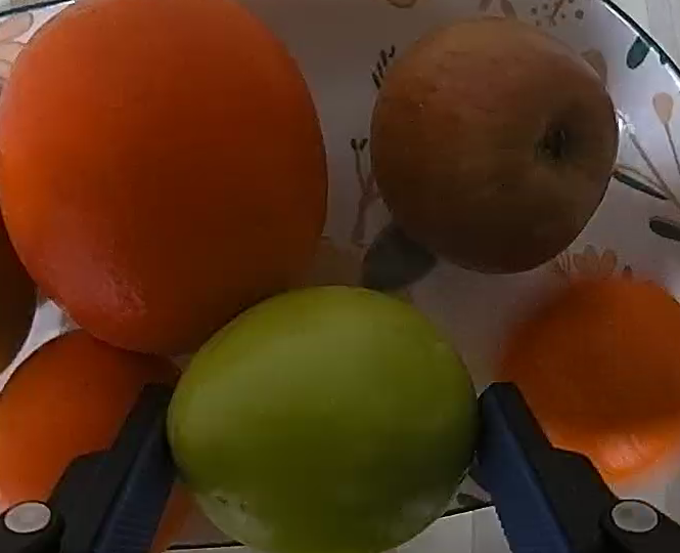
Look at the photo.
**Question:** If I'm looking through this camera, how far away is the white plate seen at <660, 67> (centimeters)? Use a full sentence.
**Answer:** The z-distance from the camera to the white plate seen at <660, 67> is 16.8 cm.

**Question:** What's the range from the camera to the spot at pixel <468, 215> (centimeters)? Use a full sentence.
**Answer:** Relative to the camera, the spot at pixel <468, 215> sits at a depth of 13.3 cm.

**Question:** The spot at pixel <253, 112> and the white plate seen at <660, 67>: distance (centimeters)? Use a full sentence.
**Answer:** The actual distance between the spot at pixel <253, 112> and the white plate seen at <660, 67> is close to 13.2 cm.

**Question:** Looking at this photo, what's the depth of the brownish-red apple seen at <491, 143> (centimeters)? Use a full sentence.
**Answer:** The distance between the lens and the brownish-red apple seen at <491, 143> is 12.4 cm.

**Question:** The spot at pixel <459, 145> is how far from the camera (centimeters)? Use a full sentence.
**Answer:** In this image, the depth of the spot at pixel <459, 145> is roughly 12.5 cm.

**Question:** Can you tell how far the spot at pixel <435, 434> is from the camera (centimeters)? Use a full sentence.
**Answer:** From where the picture was taken, the spot at pixel <435, 434> is about 10.4 cm away.

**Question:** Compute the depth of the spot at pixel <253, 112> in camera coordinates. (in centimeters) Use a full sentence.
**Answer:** The spot at pixel <253, 112> is at a depth of 11.3 cm.

